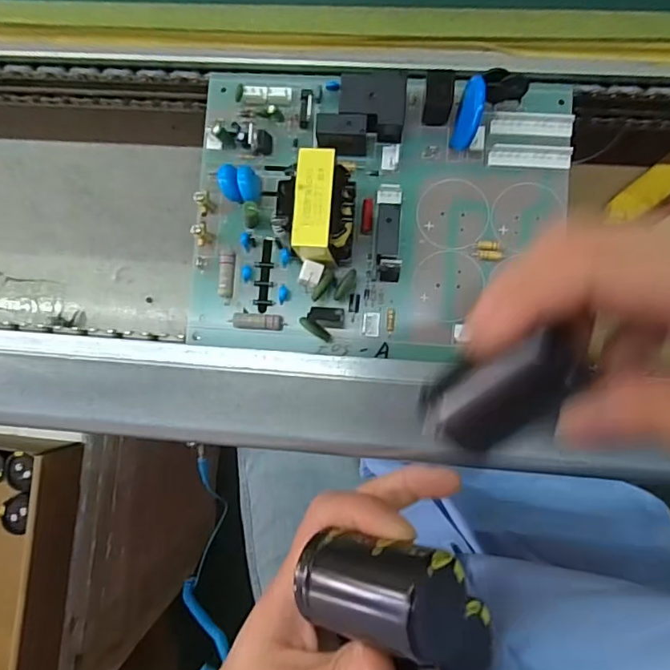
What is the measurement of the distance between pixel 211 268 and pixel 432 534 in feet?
0.712

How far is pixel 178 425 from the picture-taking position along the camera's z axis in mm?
246

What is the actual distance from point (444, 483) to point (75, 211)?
1.071 feet

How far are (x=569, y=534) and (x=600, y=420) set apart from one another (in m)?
0.206

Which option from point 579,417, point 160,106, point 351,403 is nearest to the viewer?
point 579,417

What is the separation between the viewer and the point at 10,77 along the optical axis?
29.0cm

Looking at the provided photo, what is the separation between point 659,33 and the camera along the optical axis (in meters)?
0.241

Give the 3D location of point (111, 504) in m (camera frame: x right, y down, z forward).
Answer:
(-0.245, 0.186, 0.565)

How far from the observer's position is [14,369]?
256 mm

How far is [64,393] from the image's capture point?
254mm

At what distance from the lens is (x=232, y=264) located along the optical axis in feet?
0.860

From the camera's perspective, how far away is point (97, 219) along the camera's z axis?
1.246ft

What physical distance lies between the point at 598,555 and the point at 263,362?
235 millimetres

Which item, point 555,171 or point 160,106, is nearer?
point 555,171

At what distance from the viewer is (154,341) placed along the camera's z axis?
0.264 metres

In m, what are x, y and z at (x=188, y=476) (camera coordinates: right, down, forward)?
(-0.220, 0.213, 0.776)

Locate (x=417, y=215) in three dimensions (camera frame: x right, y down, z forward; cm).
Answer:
(4.1, -6.0, 26.0)

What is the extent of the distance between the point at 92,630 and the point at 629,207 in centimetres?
64.1

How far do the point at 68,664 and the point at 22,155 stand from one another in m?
0.476

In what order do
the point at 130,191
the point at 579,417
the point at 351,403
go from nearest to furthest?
the point at 579,417 → the point at 351,403 → the point at 130,191

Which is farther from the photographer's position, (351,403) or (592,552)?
(592,552)

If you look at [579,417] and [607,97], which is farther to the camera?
[607,97]

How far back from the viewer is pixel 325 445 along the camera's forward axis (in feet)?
0.803
